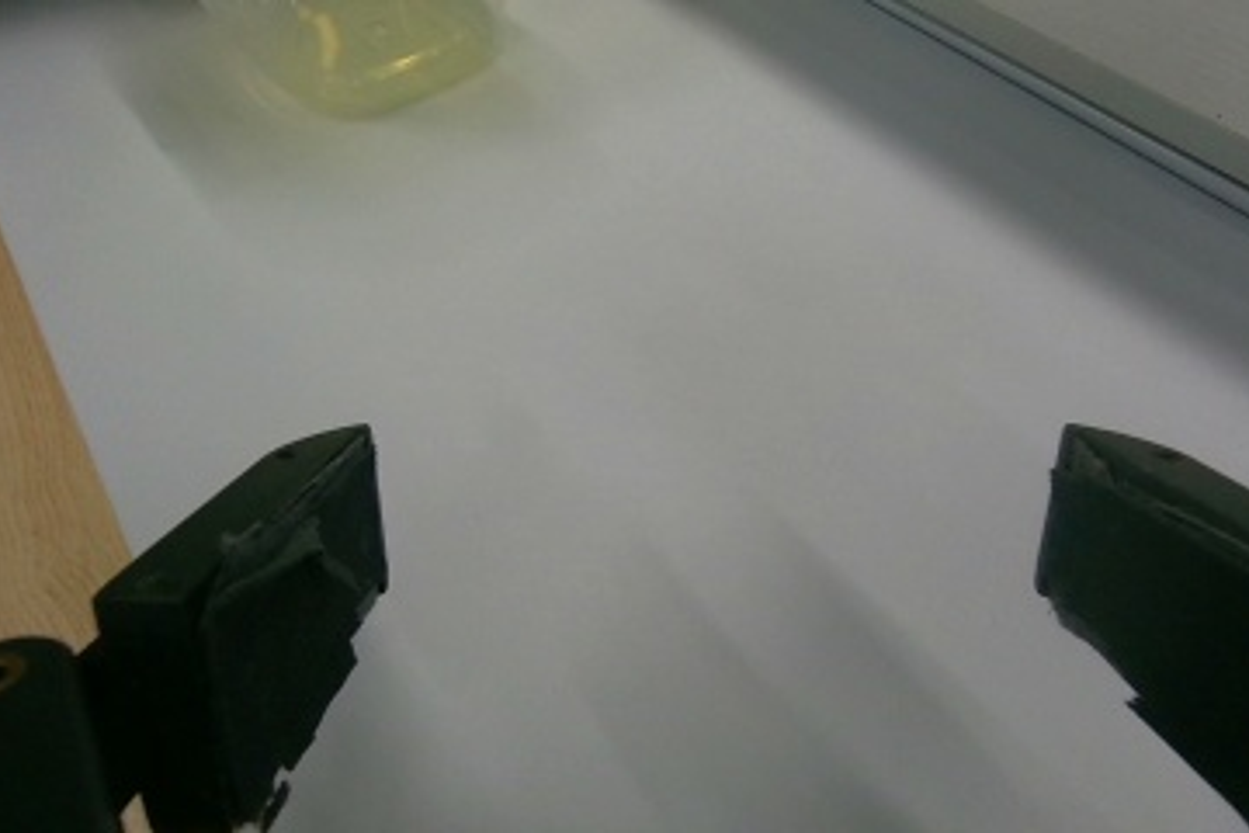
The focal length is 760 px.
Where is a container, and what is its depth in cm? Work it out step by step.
Pixel: (359, 43)
Endpoints: (244, 59), (494, 59)
Size in the image = 494 − 244 = 250 px
Physical size ≈ 7.6 cm
Depth = focal length × physical size ÷ size in the image = 760 × 7.6 ÷ 250 = 23.1 cm
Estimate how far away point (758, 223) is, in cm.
18.6
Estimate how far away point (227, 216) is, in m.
0.192
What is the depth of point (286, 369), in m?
0.167
